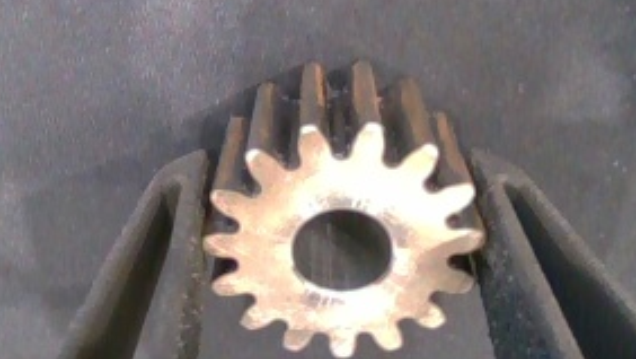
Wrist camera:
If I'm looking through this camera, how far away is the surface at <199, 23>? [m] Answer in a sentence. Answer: The surface at <199, 23> appears at a camera distance of 0.116 m.
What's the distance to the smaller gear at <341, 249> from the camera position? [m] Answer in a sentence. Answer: Relative to the camera, the smaller gear at <341, 249> sits at a depth of 0.115 m.
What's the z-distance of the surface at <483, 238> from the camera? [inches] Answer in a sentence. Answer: The distance from the camera to the surface at <483, 238> is 4.2 in.
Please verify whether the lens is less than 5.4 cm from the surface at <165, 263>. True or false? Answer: False.
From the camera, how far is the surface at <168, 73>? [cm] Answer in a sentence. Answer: The surface at <168, 73> lies at roughly 12.0 cm from the camera.
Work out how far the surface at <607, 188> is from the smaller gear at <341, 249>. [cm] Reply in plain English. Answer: Straight-line distance, the surface at <607, 188> to the smaller gear at <341, 249>: 5.0 cm.
